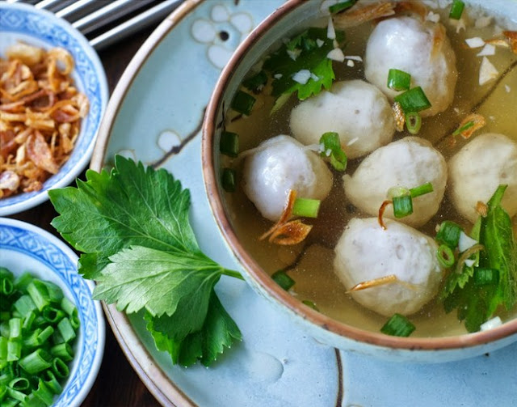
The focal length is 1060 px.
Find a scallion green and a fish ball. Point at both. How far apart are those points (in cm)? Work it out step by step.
Scallion green: pixel (398, 326), depth ≈ 33.2 cm
Fish ball: pixel (385, 261), depth ≈ 33.4 cm
Difference across the image ≈ 2.1 cm
Depth difference = 33.4 - 33.2 = 0.2 cm
Straight-line distance = sqrt(difference across the image^2 + depth difference^2) = sqrt(2.1^2 + 0.2^2) = 2.1 cm
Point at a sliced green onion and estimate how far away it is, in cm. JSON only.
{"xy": [334, 150], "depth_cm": 35.4}
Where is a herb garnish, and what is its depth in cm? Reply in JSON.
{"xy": [147, 256], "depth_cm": 34.5}
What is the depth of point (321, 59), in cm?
36.2
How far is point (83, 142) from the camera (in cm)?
43.1
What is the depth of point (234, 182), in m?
0.348
